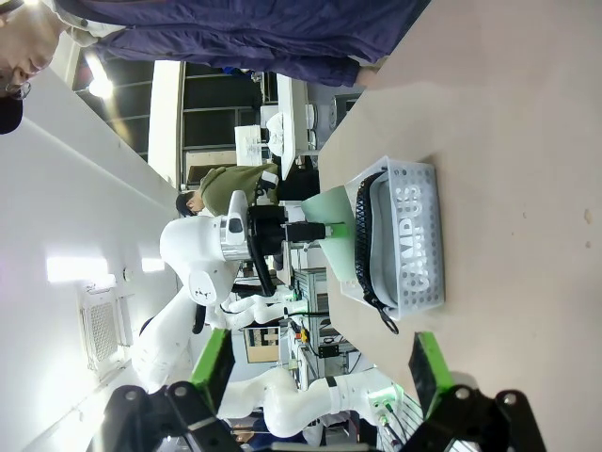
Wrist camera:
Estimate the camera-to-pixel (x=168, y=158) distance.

17.1 ft.

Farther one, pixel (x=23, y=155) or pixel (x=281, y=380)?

Pixel (x=23, y=155).

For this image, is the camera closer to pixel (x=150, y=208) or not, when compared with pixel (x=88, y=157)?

No.

